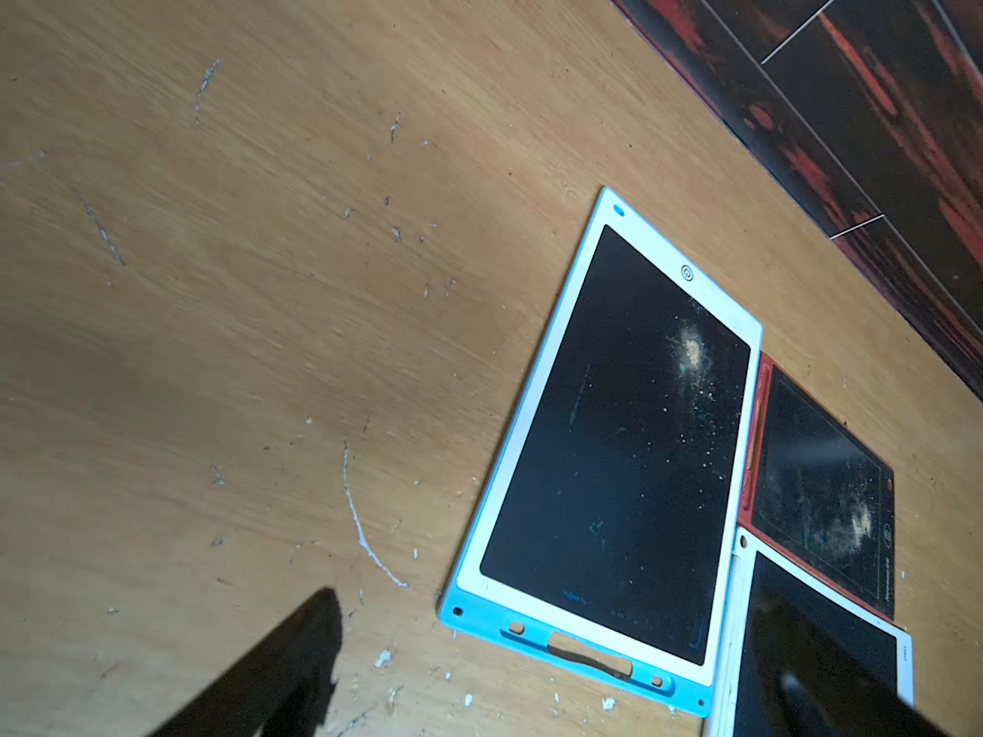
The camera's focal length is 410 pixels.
Q: gripper to the thin pale scratch located at (77, 193) move?? left right up down fwd back
A rough figure will do.
A: left 18 cm, up 7 cm, forward 12 cm
Q: Is the tablet located at (593, 559) positioned less than 40 cm from the arm's fingertips?
A: yes
